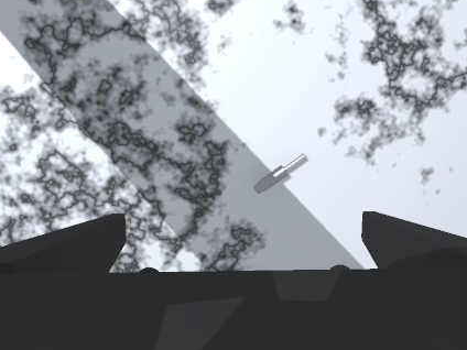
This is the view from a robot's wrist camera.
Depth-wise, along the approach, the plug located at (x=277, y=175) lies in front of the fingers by 11.0 centimeters.
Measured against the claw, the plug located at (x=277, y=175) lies right.
